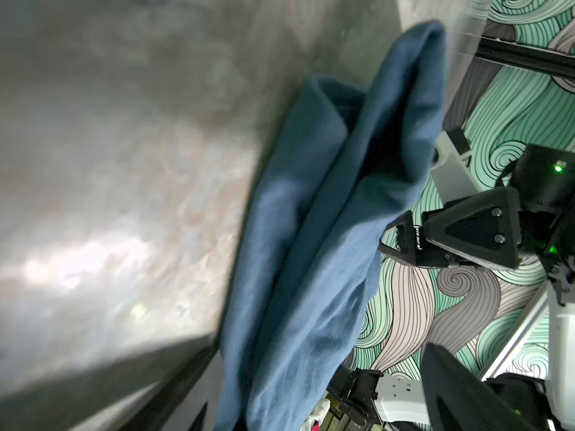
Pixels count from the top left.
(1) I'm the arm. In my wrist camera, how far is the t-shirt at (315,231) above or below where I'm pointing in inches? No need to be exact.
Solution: 2 up
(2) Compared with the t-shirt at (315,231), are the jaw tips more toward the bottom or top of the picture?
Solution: bottom
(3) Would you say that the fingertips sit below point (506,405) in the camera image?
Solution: no
